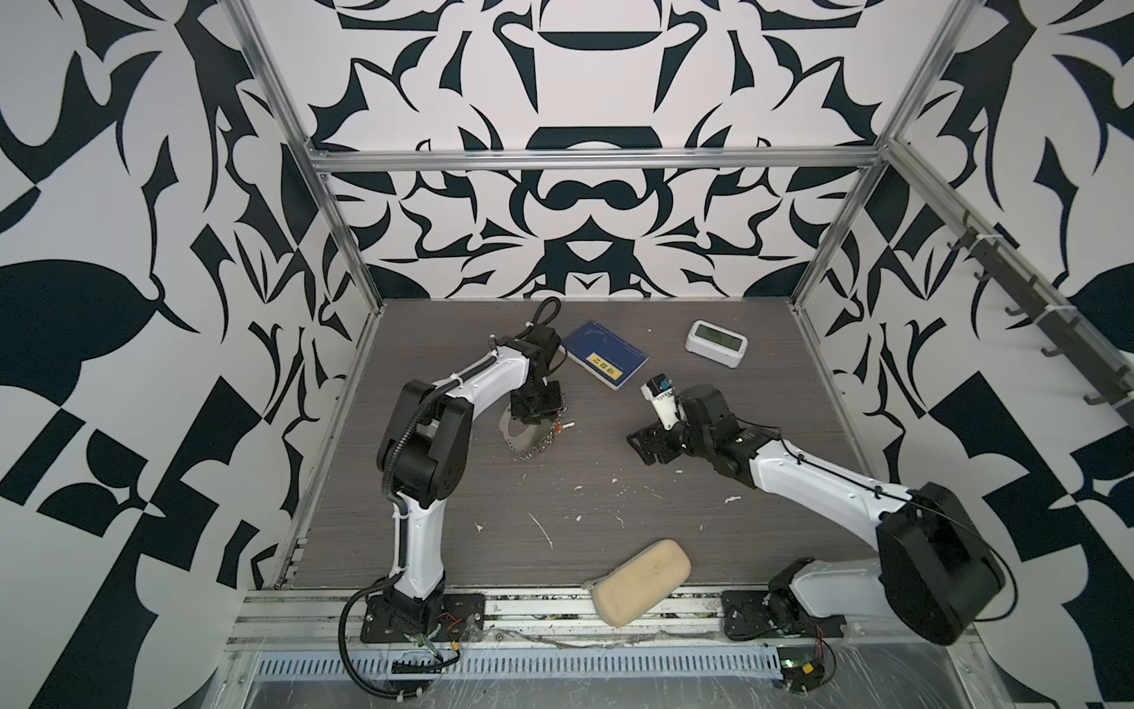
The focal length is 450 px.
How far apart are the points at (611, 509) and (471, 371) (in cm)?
44.5
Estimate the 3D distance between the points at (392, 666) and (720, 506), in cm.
63.6
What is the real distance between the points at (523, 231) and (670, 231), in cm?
36.3
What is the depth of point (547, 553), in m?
0.826
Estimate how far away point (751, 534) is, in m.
0.845
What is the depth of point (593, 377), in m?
1.069
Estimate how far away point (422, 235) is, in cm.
111.0
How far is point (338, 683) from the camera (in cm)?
70.2
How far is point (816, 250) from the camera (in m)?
1.149
